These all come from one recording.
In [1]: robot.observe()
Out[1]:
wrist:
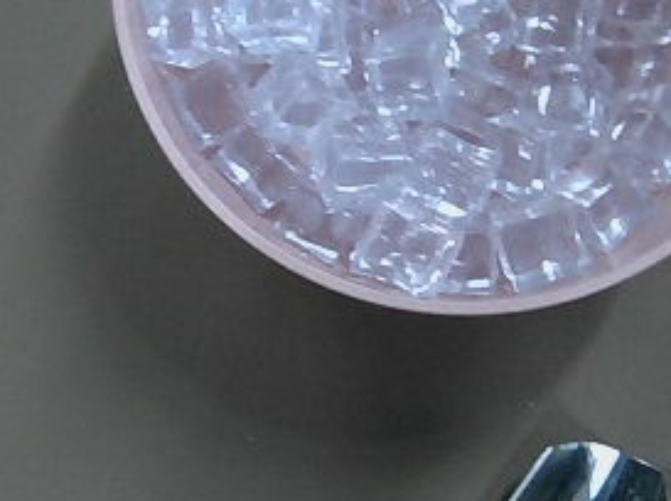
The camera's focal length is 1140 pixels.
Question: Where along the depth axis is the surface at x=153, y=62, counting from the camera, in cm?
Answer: ~33.5 centimetres

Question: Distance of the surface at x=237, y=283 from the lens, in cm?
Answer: ~40.9 centimetres

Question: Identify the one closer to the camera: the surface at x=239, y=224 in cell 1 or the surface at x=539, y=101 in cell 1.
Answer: the surface at x=239, y=224 in cell 1

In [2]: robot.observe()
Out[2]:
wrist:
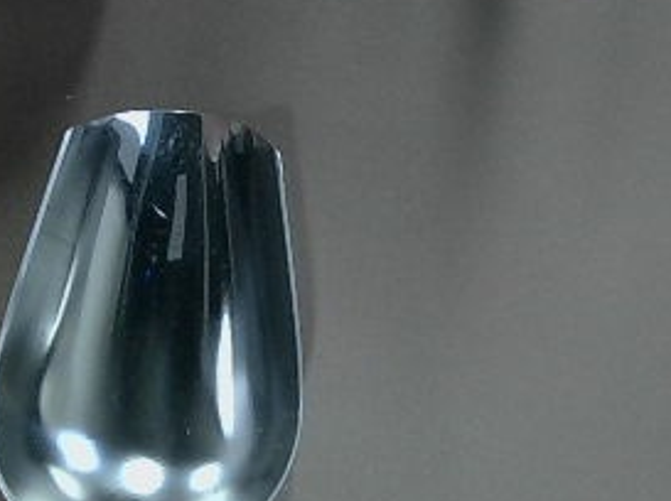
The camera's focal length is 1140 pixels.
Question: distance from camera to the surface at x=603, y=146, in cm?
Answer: ~38.3 centimetres

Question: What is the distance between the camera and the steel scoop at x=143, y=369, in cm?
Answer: ~35.9 centimetres

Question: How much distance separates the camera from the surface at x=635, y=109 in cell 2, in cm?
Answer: ~38.3 centimetres

